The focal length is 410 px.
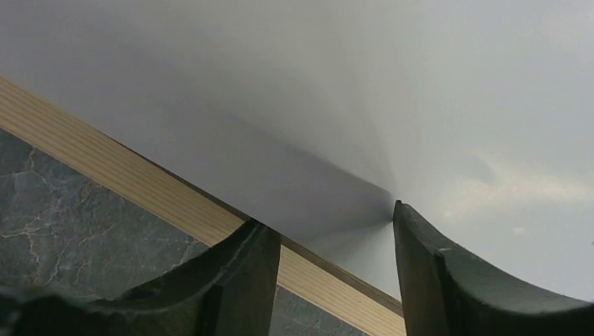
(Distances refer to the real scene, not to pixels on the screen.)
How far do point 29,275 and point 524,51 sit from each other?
0.212 m

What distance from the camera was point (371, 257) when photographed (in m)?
0.179

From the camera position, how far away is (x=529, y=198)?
18.4cm

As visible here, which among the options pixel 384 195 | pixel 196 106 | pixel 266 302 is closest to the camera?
pixel 266 302

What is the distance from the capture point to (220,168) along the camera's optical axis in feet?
0.502

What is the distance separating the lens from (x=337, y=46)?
144mm

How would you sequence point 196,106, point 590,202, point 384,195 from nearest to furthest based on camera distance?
point 196,106 < point 384,195 < point 590,202

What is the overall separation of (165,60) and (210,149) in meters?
0.033

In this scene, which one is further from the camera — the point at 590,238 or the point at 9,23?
the point at 590,238

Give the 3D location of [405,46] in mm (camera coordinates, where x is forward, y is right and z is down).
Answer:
(147, 40, -45)

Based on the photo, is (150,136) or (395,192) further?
(395,192)

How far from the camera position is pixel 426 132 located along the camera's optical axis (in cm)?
16.2

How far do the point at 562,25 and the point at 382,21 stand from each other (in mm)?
77

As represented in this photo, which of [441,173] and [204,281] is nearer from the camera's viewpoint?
[204,281]

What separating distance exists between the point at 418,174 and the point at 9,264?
161 millimetres

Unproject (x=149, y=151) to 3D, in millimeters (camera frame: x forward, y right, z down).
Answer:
(147, -50, -6)

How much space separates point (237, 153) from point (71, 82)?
0.183 ft

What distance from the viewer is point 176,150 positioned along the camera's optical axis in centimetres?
14.8

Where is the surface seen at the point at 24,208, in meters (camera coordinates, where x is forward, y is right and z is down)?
(0.158, -0.097, 0.015)

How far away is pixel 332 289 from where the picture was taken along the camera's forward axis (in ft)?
0.557

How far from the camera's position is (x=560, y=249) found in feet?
0.656

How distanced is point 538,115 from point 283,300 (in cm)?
14.0

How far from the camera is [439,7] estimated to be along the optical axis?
14.3 centimetres
